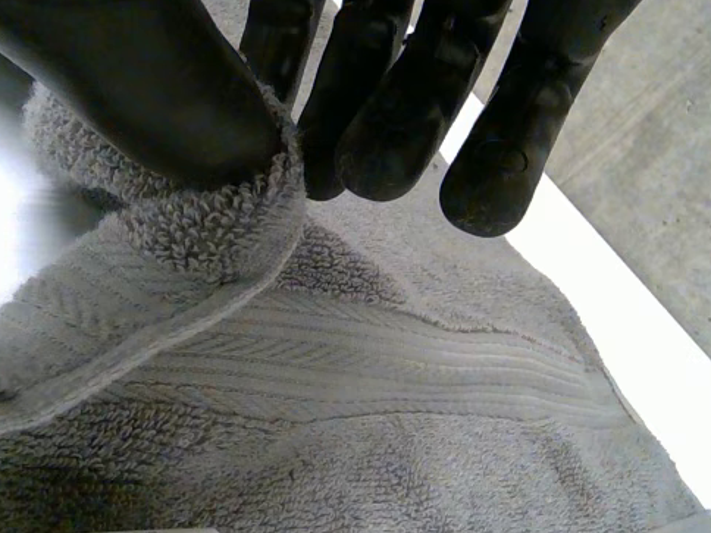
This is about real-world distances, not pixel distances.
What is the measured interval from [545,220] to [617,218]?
11.5 centimetres

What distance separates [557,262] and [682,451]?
17.4 centimetres

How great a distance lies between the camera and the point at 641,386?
1.531 ft

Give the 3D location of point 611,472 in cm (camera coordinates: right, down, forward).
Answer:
(11.0, 8.9, 26.4)

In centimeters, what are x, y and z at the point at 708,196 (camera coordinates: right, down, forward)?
(34.8, -7.0, 59.8)

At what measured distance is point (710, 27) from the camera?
59.5cm

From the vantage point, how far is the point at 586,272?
0.562m

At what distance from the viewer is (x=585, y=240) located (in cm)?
62.4

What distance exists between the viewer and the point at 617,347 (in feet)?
1.602

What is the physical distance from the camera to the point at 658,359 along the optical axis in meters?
0.525

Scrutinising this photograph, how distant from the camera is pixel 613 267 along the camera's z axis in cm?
61.5

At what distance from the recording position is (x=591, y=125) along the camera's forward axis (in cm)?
66.9

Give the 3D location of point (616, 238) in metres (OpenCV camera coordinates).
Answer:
(0.283, -0.031, 0.654)

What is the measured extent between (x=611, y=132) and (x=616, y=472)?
0.485m

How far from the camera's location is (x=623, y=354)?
485 millimetres
